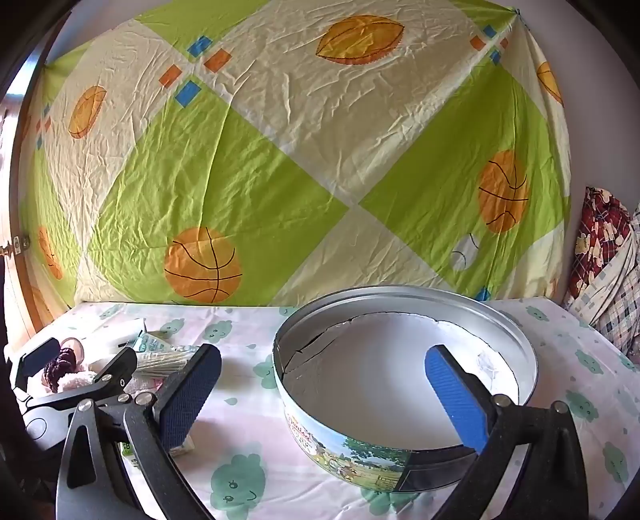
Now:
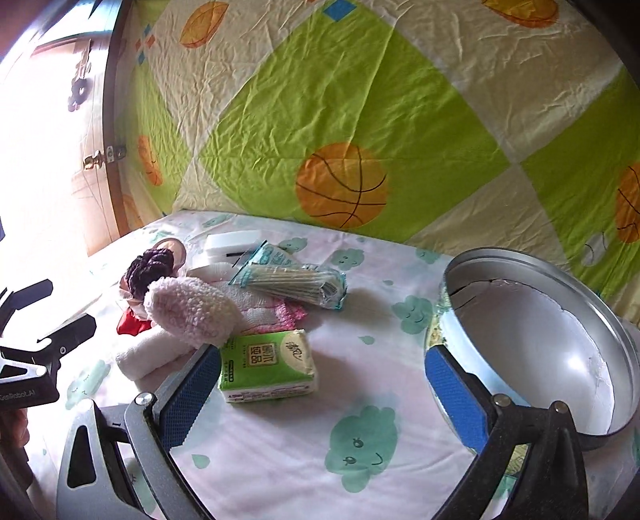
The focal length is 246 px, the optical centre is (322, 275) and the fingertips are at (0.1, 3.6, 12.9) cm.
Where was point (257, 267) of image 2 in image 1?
[138, 354]
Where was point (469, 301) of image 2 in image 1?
[328, 345]
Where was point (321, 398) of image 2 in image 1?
[198, 454]
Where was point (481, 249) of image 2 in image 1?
[328, 295]
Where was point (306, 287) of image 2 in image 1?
[174, 366]
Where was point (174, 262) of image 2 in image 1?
[76, 358]
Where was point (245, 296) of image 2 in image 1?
[132, 381]
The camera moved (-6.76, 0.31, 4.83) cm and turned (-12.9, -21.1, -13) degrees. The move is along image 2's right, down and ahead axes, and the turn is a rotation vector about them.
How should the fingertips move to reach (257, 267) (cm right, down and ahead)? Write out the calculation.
Same point in image 1: (138, 354)
Lens distortion: too large to triangulate
Depth by eye ≈ 25.4 cm
Right of the camera ≈ -6.9 cm
Down from the camera ≈ -0.9 cm
Offset = (right, down, depth) − fingertips = (-6.9, -0.9, 25.4) − (0.1, 3.6, 12.9) = (-7.0, -4.5, 12.5) cm
Between the fingers? no
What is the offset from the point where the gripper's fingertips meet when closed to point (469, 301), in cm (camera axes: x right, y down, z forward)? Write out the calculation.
Same point in image 1: (328, 345)
Lens distortion: too large to triangulate
Depth by eye ≈ 25.4 cm
Right of the camera ≈ 17.5 cm
Down from the camera ≈ 3.1 cm
Offset = (right, down, depth) − fingertips = (17.5, 3.1, 25.4) − (0.1, 3.6, 12.9) = (17.4, -0.5, 12.5) cm
Between the fingers? no
